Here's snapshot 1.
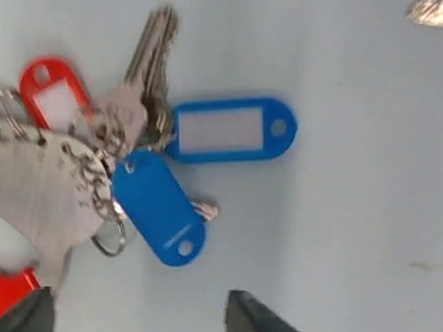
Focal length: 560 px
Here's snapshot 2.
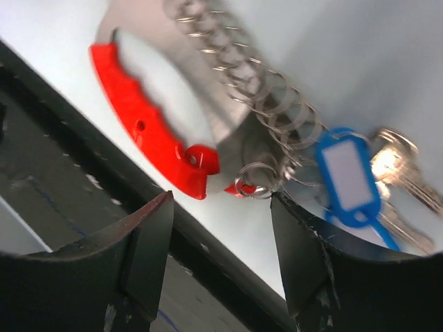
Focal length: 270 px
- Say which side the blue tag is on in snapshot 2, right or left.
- right
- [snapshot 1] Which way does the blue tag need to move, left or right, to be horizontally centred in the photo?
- right
